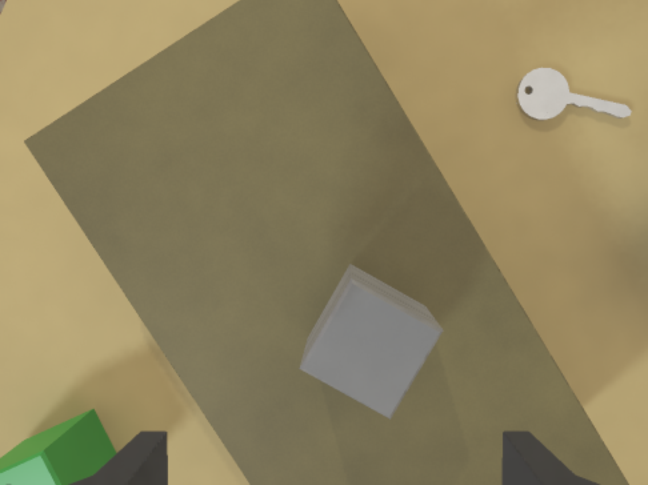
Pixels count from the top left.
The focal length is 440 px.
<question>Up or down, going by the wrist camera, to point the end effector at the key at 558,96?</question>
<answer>up</answer>
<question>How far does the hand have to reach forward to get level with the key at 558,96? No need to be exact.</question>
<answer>about 102mm</answer>
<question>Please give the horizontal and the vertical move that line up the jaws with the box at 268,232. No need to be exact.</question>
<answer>25mm left, then 56mm up</answer>
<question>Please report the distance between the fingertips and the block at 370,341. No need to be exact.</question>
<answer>about 34mm</answer>
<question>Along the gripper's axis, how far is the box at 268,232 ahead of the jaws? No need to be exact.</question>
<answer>about 54mm</answer>
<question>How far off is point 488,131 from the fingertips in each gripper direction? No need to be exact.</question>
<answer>74mm right, then 103mm up, then 107mm forward</answer>
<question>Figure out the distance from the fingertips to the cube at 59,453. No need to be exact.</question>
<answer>about 153mm</answer>
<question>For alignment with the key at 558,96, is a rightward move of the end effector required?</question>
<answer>yes</answer>
